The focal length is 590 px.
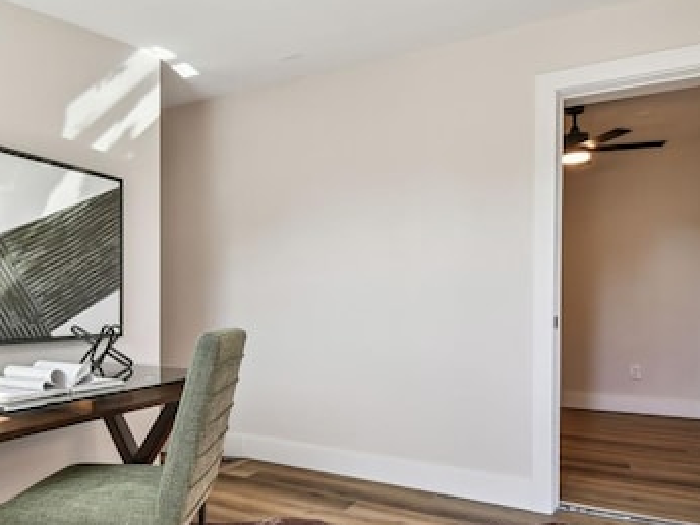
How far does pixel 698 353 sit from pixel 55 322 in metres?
5.39

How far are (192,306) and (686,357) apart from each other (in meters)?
4.40

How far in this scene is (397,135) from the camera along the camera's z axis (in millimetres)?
3445

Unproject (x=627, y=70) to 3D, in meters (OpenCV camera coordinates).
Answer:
(1.22, -0.85, 2.99)

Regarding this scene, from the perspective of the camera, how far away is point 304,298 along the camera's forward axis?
365 centimetres

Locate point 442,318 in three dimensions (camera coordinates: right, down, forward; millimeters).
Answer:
(473, 314, 3269)

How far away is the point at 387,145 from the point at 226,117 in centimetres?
118

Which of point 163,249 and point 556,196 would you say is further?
point 163,249

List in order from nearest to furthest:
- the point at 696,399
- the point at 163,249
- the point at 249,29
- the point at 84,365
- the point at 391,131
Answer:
the point at 84,365
the point at 249,29
the point at 391,131
the point at 163,249
the point at 696,399

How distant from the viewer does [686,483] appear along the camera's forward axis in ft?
11.8

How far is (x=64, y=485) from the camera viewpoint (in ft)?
5.17

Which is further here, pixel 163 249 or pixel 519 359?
pixel 163 249

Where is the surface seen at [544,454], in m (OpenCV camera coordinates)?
(0.93, 0.95, 2.99)

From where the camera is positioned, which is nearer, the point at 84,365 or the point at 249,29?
the point at 84,365

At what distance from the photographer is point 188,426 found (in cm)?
142

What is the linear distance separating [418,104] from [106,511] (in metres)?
2.68

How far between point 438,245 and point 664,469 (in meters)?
2.08

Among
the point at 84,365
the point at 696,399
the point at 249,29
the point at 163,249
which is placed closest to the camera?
the point at 84,365

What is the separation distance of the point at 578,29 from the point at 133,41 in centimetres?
214

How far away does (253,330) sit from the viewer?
3.79m

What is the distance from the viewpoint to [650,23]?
9.71ft

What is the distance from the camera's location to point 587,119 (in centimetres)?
492

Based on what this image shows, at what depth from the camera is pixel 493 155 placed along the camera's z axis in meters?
3.21
